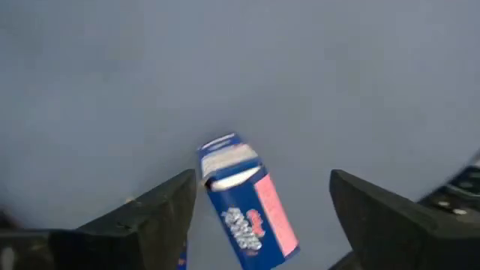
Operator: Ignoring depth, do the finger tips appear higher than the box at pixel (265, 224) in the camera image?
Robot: yes
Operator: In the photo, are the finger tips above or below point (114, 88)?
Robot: below
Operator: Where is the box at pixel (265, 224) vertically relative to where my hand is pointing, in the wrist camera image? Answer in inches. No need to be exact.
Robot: down 2 inches
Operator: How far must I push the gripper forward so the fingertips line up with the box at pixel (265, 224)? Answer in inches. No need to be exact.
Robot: around 1 inch
